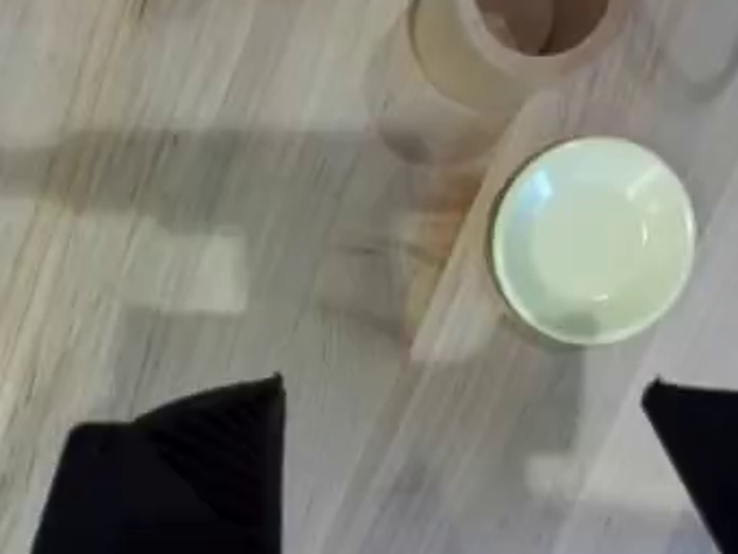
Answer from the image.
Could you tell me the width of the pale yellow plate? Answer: I'd put it at 79 mm.
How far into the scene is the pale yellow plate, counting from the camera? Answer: Its depth is about 313 mm.
